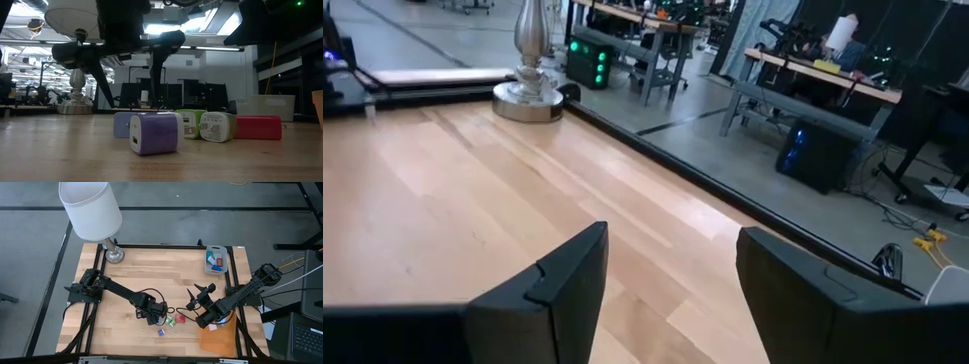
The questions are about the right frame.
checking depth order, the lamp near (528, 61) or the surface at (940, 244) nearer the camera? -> lamp near (528, 61)
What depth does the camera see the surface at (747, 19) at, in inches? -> 205.0
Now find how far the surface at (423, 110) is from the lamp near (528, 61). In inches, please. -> 7.6
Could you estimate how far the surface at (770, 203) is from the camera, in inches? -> 91.9
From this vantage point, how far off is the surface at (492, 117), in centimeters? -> 57.4
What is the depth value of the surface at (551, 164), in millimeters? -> 487
